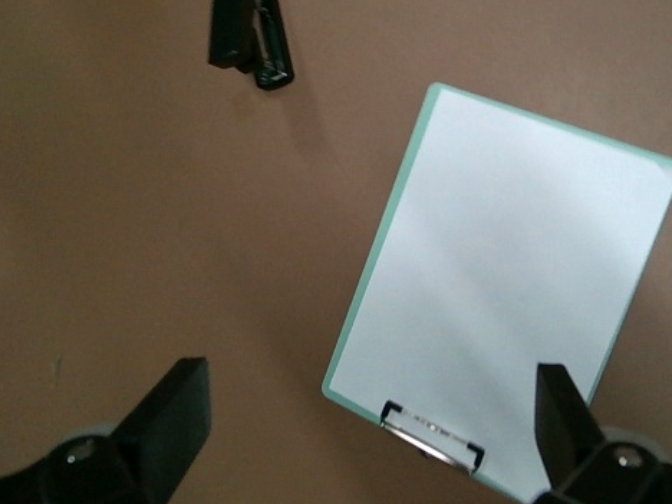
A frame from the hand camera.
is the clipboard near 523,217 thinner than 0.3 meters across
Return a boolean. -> True
